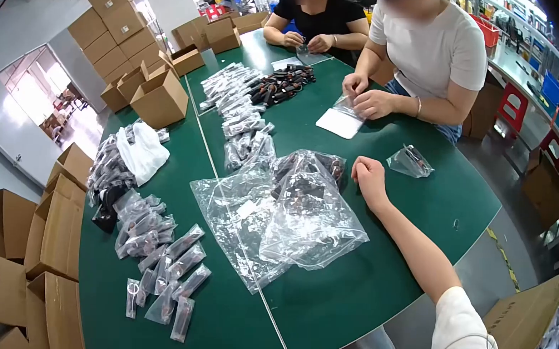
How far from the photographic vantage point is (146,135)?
0.605 m

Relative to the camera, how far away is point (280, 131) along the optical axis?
59.7cm

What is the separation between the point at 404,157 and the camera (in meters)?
0.450

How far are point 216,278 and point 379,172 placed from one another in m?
0.378

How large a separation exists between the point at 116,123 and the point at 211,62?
656mm

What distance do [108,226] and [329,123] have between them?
727 millimetres

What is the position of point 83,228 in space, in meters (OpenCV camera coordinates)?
(-0.706, 0.182, 0.540)

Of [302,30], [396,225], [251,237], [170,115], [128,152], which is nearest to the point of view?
[396,225]

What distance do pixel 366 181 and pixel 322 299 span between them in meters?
0.227

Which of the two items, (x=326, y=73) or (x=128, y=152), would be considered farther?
(x=326, y=73)

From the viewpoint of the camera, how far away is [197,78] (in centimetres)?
97.7

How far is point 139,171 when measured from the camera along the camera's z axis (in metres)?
0.582

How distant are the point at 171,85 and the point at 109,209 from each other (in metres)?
0.488

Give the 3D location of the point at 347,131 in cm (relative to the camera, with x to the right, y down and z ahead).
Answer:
(17.7, -11.2, 54.3)

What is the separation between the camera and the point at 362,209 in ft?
1.362

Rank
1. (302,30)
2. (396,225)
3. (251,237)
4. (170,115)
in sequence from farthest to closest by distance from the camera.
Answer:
(302,30), (170,115), (251,237), (396,225)

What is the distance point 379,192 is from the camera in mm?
373

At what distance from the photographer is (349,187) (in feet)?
1.497

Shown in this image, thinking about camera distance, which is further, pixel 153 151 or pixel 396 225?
pixel 153 151

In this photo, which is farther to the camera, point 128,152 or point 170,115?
point 170,115

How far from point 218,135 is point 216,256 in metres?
0.370

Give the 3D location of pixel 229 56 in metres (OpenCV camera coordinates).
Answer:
(-0.263, -0.668, 1.077)

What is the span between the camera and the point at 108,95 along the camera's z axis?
922mm
